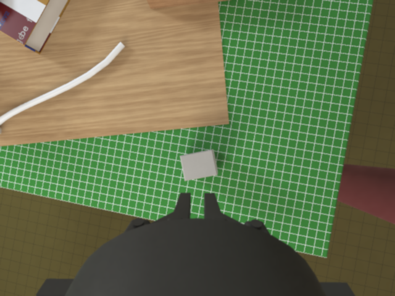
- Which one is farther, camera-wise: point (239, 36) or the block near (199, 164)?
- Point (239, 36).
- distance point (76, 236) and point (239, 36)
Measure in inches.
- ~47.2 inches.
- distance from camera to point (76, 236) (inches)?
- ~43.5 inches.
